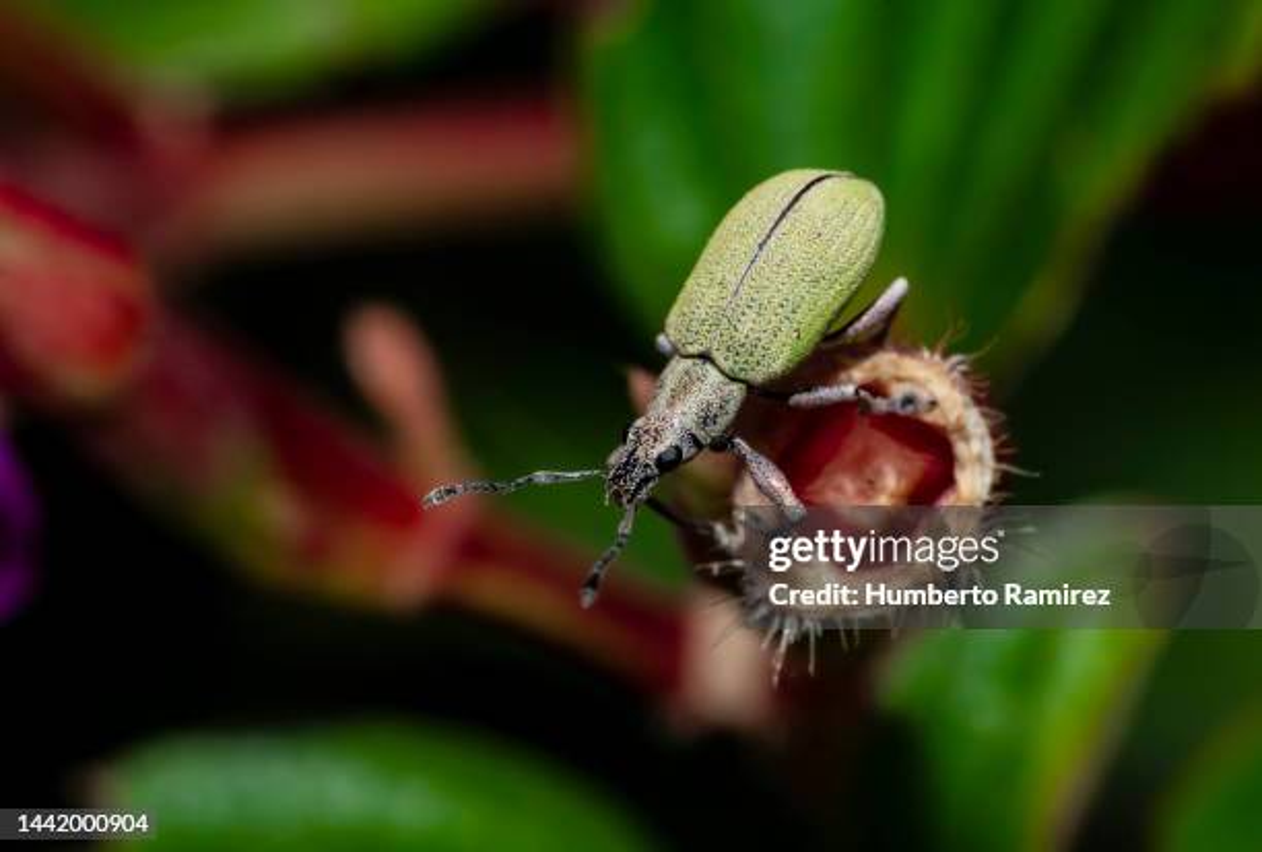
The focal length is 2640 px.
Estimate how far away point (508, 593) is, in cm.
7.7
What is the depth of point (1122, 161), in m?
0.08
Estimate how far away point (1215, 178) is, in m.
0.09
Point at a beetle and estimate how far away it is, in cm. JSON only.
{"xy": [745, 343], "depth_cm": 6.4}
